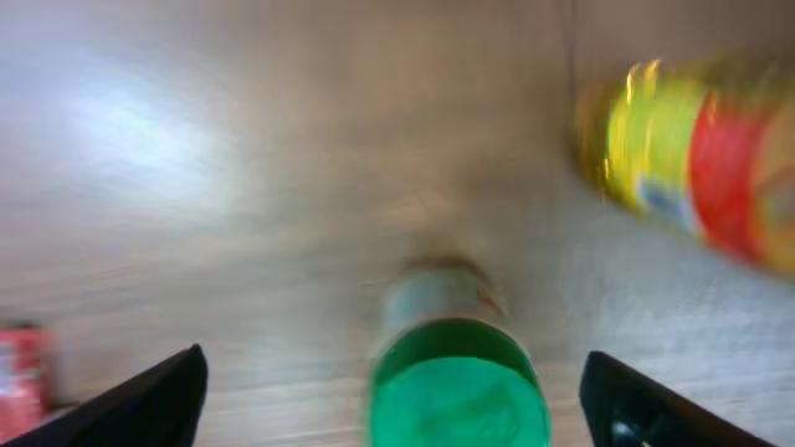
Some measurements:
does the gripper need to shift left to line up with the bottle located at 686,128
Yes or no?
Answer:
No
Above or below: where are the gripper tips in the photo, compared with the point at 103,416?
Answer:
Above
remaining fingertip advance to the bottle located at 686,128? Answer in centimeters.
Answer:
4.7
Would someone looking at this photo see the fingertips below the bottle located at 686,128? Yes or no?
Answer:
Yes
